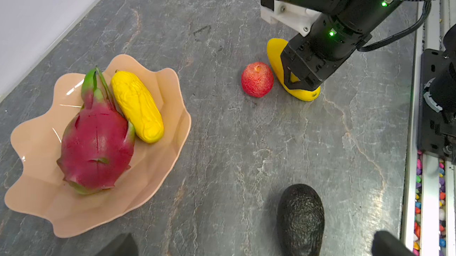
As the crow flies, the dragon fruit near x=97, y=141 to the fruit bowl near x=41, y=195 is 10.5 cm.
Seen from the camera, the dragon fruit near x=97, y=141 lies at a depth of 30.5 cm.
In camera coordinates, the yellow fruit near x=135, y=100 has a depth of 35.1 cm.
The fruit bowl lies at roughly 31.2 cm from the camera.
